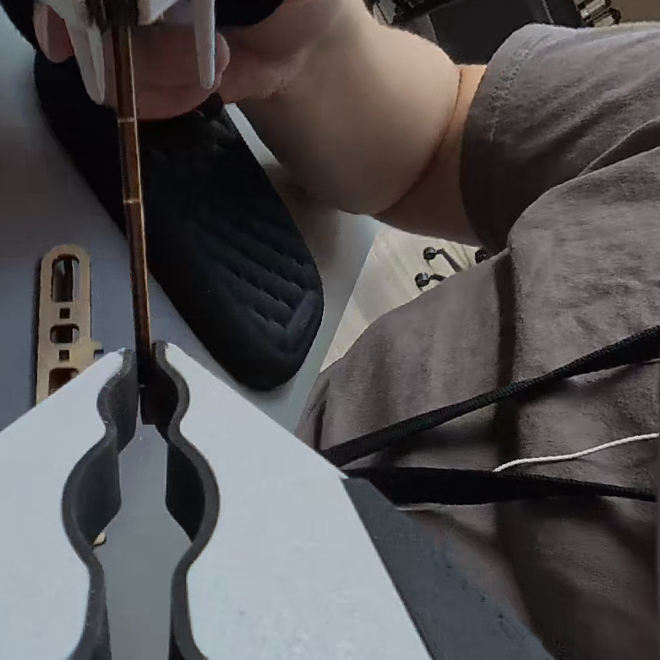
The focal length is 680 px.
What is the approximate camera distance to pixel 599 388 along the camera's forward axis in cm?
27.6

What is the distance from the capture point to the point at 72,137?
26.2cm

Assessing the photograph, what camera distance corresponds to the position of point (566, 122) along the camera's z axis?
39.3cm

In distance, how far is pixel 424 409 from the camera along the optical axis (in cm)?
30.7

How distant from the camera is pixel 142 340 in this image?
0.14 metres

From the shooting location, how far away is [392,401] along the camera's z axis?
0.32 meters

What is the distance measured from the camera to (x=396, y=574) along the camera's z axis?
83mm

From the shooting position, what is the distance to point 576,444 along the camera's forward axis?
0.869 feet

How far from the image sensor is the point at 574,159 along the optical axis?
1.283ft
